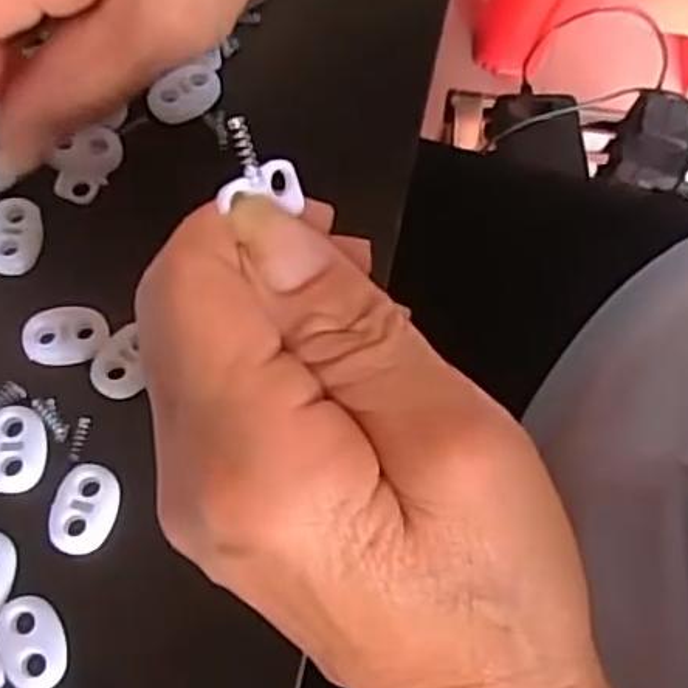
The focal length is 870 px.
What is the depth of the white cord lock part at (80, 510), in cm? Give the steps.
Edge pixels: (85, 463), (85, 555)
Physical size ~ 2.3 cm
Size in pixels = 555 - 463 = 92 px
Depth = focal length * physical size / size in pixels = 870 * 2.3 / 92 = 21.7 cm
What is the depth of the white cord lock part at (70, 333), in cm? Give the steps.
Edge pixels: (21, 336), (109, 336)
Physical size ~ 2.4 cm
Size in pixels = 109 - 21 = 88 px
Depth = focal length * physical size / size in pixels = 870 * 2.4 / 88 = 23.7 cm
